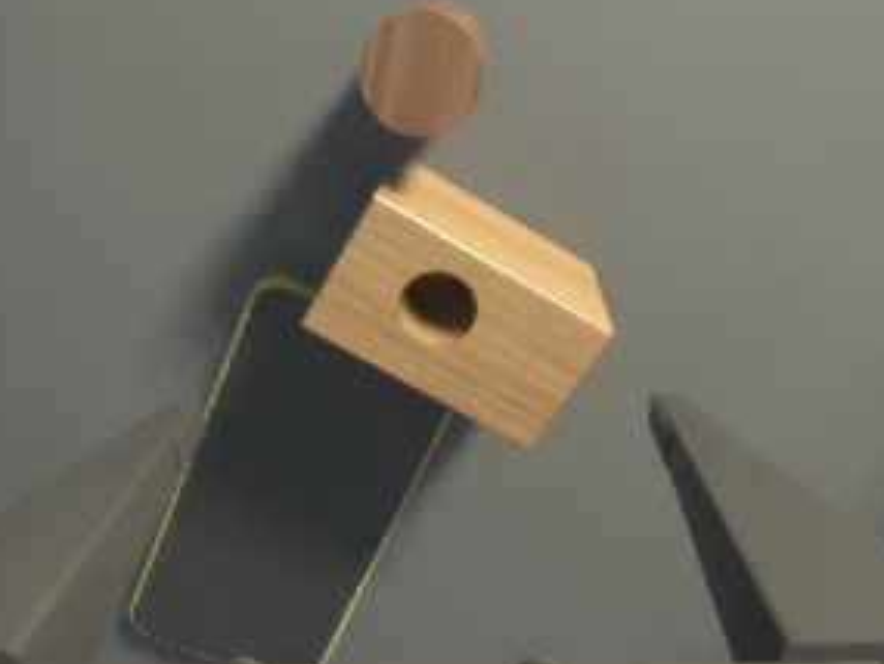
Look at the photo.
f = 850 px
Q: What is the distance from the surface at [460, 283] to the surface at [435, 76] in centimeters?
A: 6.5
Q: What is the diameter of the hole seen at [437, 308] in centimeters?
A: 2.0
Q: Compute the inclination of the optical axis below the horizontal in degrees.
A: 66
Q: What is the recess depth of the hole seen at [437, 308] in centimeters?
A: 2.5
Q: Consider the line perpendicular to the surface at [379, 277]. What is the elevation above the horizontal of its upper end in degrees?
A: 90
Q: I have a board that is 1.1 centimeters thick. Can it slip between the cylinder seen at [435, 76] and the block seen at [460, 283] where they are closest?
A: Yes.
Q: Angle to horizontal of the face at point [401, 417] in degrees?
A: 0
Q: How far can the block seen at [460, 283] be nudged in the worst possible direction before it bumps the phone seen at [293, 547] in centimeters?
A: 0.5
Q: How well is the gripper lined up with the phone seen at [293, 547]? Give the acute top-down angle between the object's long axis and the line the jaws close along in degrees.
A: 65
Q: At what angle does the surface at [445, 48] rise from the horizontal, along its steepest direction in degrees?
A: 0
